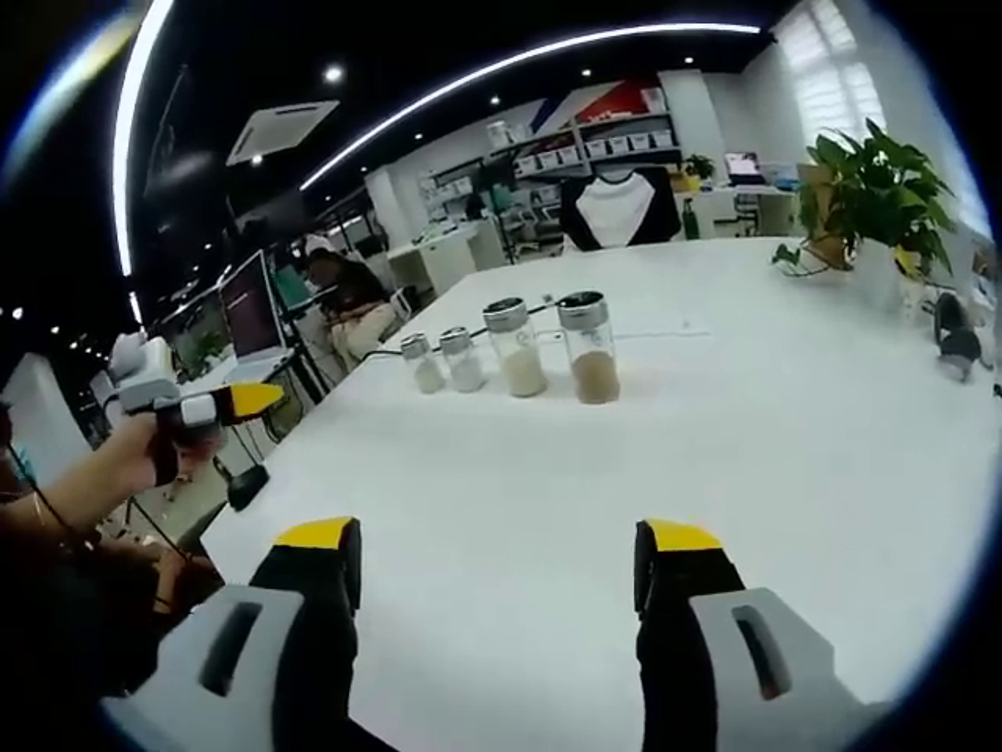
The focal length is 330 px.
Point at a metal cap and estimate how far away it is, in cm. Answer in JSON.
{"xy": [583, 309], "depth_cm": 32.9}
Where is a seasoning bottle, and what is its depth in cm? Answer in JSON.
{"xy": [506, 317], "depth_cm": 38.5}
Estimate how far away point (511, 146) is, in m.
4.179
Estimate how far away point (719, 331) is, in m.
0.417
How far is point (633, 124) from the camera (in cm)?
332.0
